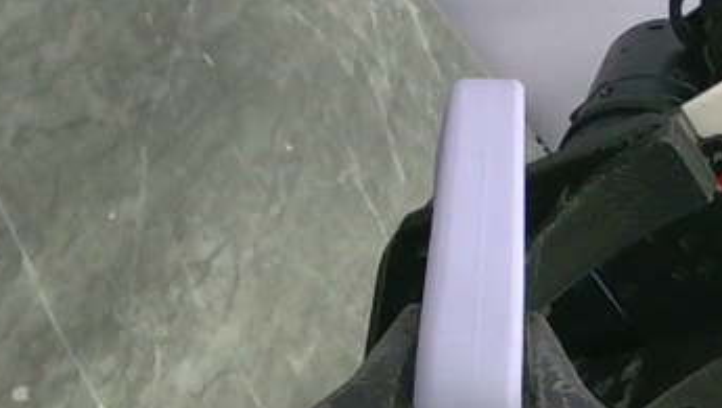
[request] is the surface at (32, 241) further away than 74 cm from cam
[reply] No
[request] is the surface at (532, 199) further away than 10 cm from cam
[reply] Yes
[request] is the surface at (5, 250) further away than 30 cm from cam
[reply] Yes
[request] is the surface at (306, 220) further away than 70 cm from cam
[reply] No
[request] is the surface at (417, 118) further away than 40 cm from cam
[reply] Yes
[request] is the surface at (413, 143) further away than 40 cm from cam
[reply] Yes
